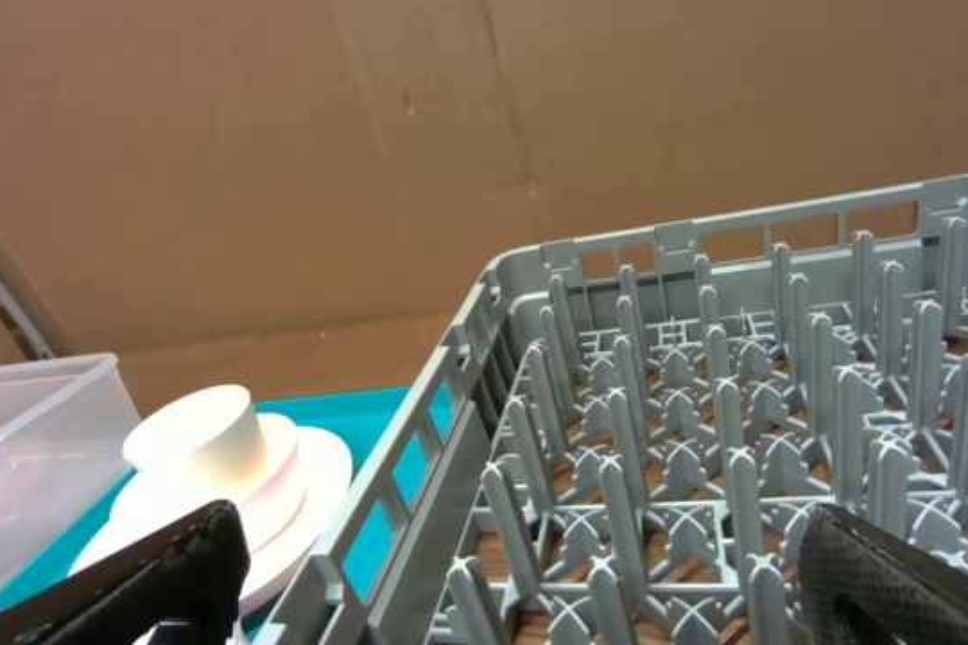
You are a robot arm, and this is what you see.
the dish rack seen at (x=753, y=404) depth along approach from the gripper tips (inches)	9.3
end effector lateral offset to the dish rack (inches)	right: 5.7
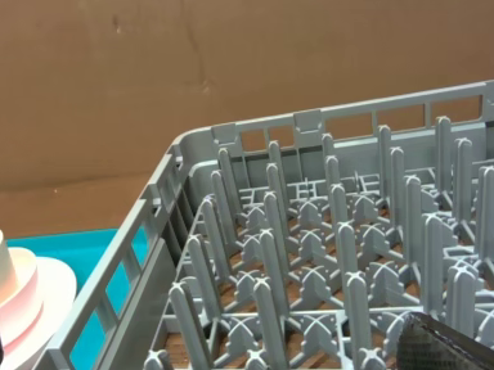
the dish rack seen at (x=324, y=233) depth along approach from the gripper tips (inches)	10.9
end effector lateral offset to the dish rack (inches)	right: 4.8
